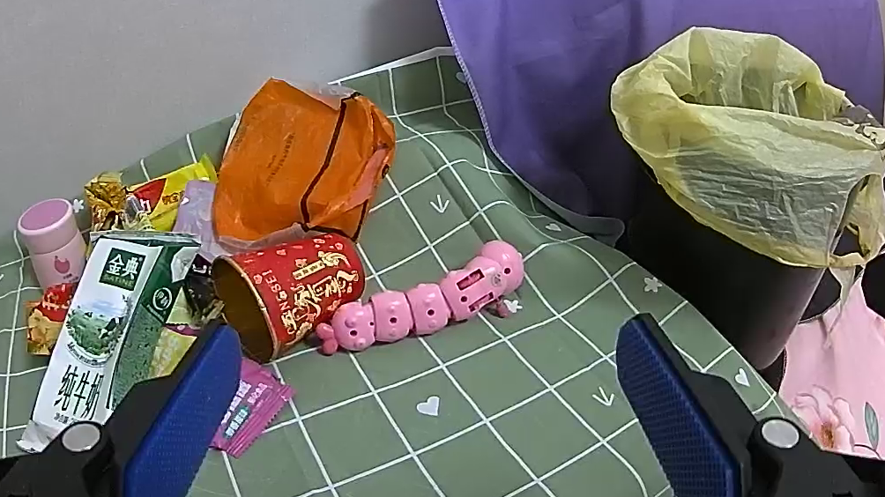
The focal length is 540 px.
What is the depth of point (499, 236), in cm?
39.0
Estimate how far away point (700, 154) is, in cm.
30.9
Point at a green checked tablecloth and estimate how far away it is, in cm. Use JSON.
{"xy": [433, 471], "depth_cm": 25.5}
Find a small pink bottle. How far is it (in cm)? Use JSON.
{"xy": [51, 239], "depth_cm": 33.1}
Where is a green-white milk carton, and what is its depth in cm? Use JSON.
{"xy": [102, 330], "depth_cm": 26.7}
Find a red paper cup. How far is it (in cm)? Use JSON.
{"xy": [292, 296], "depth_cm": 30.3}
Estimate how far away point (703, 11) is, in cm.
49.3
